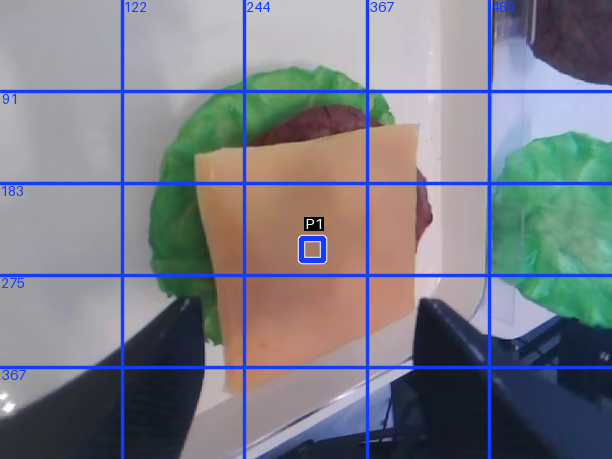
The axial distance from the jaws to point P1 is 4.0 centimeters.
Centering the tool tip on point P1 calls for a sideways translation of 0.1 centimeters to the right.
